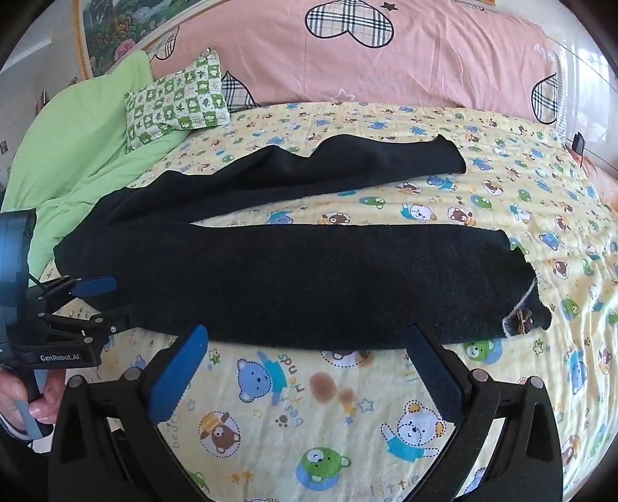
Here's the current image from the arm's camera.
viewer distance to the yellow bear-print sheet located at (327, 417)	11.0 cm
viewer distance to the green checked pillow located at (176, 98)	49.8 cm
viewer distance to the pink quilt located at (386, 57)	41.4 cm
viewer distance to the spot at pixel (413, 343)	9.4 cm
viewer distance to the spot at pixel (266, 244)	21.6 cm
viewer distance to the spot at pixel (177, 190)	31.2 cm
